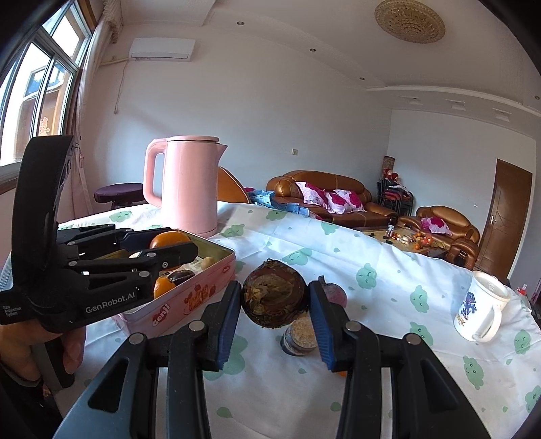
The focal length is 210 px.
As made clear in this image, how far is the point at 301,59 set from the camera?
7.845 ft

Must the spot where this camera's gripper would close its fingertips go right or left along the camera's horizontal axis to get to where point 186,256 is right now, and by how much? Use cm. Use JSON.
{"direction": "left", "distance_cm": 7.4}

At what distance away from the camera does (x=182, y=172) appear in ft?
1.294

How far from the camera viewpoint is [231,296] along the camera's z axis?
0.104 m

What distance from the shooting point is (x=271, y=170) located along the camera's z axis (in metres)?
2.873

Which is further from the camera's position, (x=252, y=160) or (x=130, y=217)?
(x=252, y=160)

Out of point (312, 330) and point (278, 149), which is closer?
point (312, 330)

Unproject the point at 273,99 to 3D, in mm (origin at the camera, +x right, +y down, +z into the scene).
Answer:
(8, -1882, 2491)

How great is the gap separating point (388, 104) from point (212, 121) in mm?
3862

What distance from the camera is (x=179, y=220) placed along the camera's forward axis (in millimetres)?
428

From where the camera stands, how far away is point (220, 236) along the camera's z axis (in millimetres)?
477

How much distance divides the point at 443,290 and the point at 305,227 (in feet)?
1.131

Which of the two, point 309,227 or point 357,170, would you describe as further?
point 357,170

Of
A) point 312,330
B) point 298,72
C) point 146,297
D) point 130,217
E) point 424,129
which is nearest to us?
point 146,297

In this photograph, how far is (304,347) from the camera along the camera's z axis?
0.180 m

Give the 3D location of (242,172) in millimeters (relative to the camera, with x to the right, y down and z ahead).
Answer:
(-405, -812, 2685)

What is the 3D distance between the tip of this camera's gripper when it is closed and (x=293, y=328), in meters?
0.091

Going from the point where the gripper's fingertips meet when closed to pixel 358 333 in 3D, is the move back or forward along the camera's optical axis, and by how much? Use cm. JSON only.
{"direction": "back", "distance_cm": 5.9}

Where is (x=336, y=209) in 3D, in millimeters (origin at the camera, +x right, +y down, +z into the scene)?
(836, -304, 2642)

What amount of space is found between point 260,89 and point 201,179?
2682 mm

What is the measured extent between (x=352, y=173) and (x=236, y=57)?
2876 millimetres

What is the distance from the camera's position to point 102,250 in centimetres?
13.8

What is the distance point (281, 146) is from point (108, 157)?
235.3cm

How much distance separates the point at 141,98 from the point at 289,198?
2.266m

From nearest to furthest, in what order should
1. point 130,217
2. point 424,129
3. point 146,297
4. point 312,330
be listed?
point 146,297 → point 312,330 → point 130,217 → point 424,129

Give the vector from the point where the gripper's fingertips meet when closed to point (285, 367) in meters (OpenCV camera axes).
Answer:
(0.012, 0.103, 0.052)

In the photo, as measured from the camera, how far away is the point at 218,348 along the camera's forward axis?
7.0 cm
